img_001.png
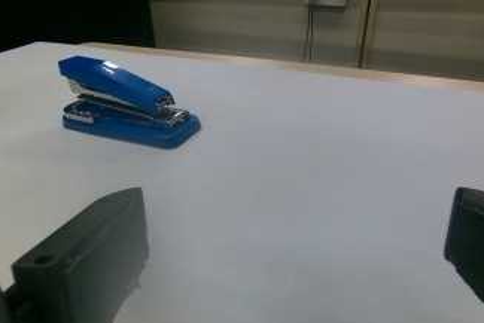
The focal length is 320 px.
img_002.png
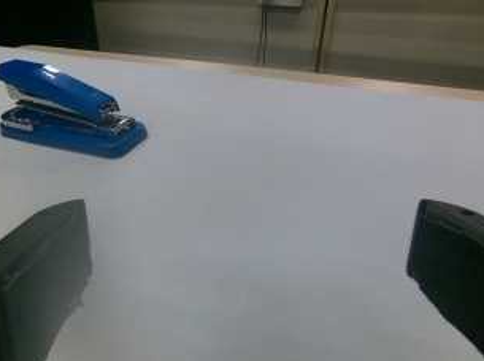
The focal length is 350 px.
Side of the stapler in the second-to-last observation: left.
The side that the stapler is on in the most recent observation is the left.
